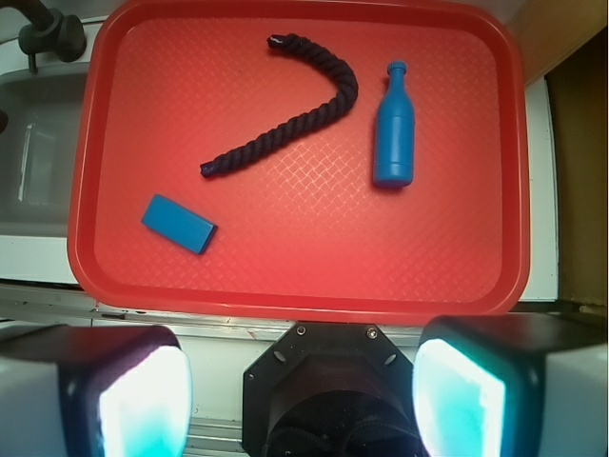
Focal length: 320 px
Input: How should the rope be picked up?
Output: Pinch it near the middle
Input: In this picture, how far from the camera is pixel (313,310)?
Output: I'd estimate 0.27 m.
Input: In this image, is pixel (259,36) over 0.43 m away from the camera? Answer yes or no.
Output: No
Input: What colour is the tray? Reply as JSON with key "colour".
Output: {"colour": "red"}
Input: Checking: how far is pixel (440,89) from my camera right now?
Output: 0.30 m or so.
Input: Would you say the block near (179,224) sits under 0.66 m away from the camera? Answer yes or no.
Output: Yes
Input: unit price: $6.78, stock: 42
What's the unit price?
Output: $6.78
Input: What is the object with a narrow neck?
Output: It is a bottle.
